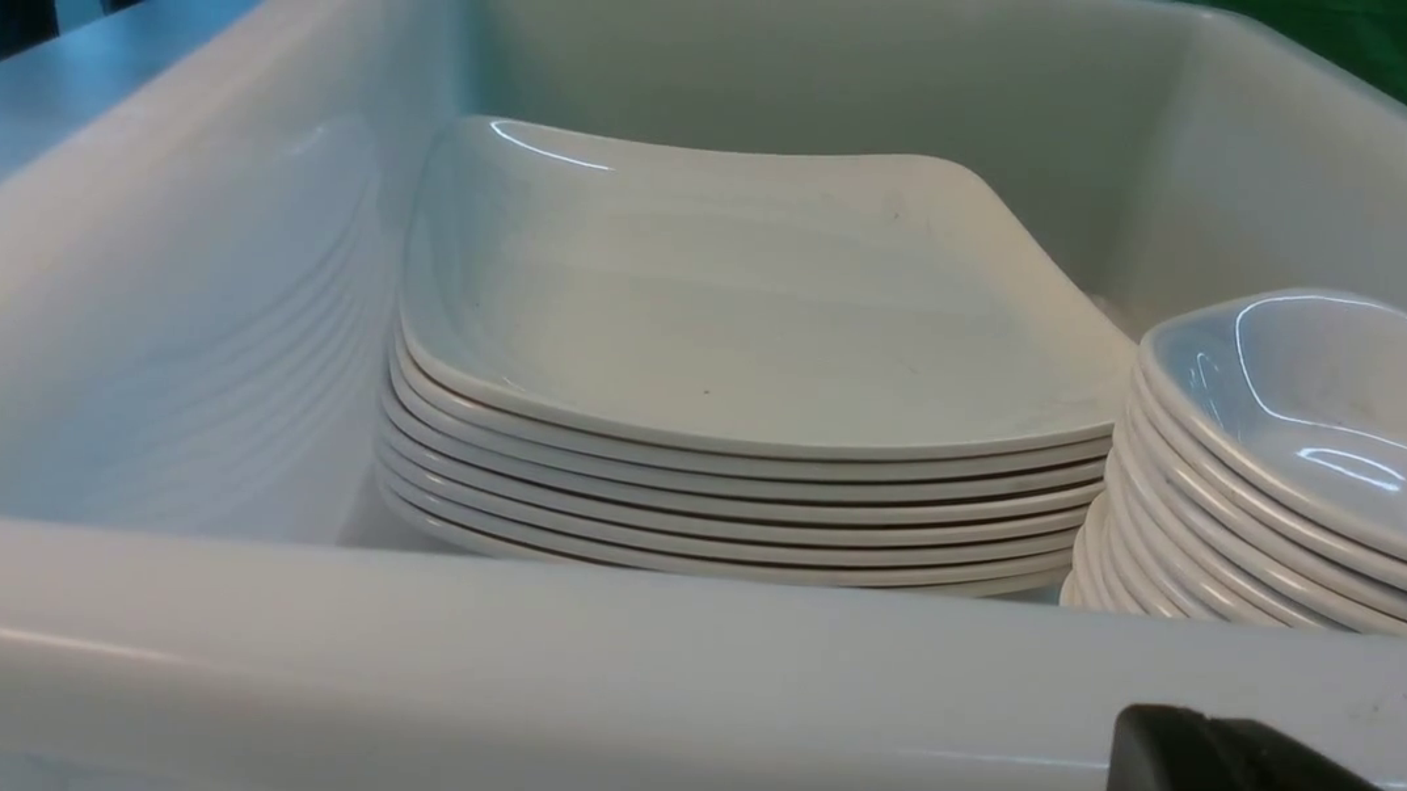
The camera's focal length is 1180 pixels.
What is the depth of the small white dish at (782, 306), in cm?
38.5
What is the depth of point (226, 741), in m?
0.14
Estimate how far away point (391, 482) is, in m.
0.33
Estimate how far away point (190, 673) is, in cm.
13.2
